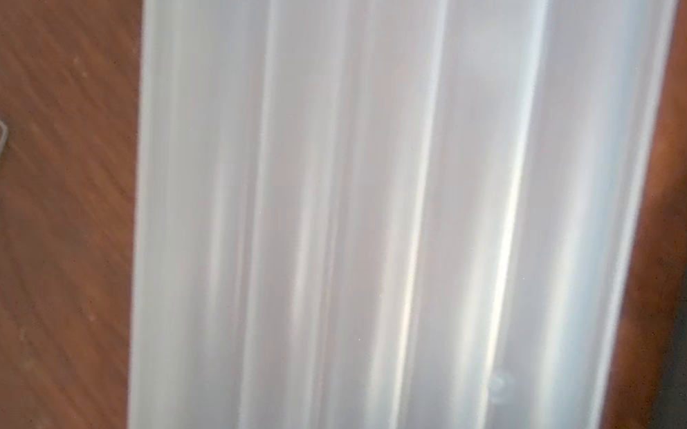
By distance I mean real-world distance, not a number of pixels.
the point at (x=667, y=295) → the point at (x=62, y=9) length	12.5cm
the point at (x=682, y=321) camera depth	8.3cm
camera depth of the point at (x=96, y=267)	9.2cm
the point at (x=98, y=30) camera distance	9.2cm
the point at (x=68, y=306) distance from viewpoint	9.3cm
line length the point at (x=682, y=321) to the point at (x=96, y=267)	11.2cm
depth to the point at (x=667, y=295)	8.8cm
